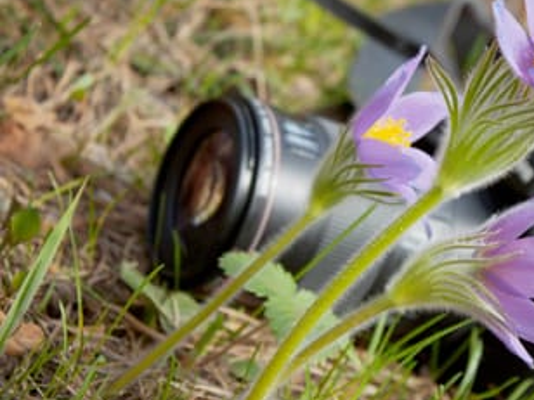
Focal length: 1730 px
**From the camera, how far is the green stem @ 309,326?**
54.2cm

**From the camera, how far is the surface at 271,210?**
66.8cm

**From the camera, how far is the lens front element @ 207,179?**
71.2cm

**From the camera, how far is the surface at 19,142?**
72.9cm

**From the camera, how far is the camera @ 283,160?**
67.3cm

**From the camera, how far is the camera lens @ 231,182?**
67.2cm

